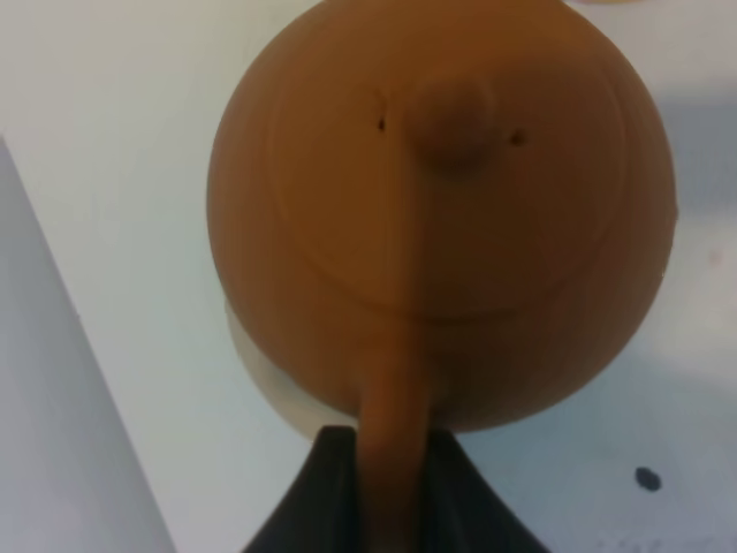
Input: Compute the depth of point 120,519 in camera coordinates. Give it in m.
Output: Its depth is about 0.417 m.
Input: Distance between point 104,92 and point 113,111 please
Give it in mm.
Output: Around 10 mm.
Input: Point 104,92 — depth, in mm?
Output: I'd say 322 mm.
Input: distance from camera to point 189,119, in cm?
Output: Estimated at 29.4 cm.
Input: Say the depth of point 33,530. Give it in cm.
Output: The camera is 41.0 cm from point 33,530.
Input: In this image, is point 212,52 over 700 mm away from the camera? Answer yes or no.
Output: No.
